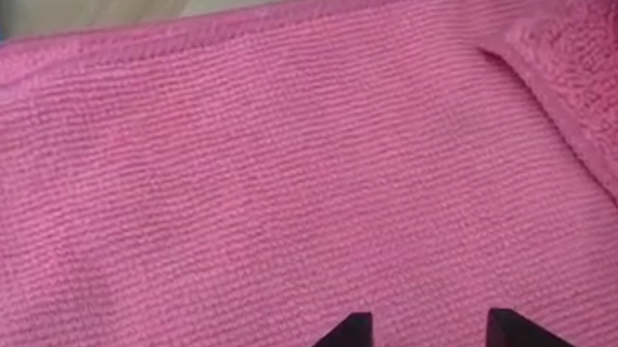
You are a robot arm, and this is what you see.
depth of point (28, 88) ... 15.0 cm.
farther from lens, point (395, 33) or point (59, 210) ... Point (395, 33).
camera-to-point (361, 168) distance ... 14.4 cm.
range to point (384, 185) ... 14.2 cm.
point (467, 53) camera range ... 16.0 cm.
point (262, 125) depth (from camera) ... 15.0 cm.
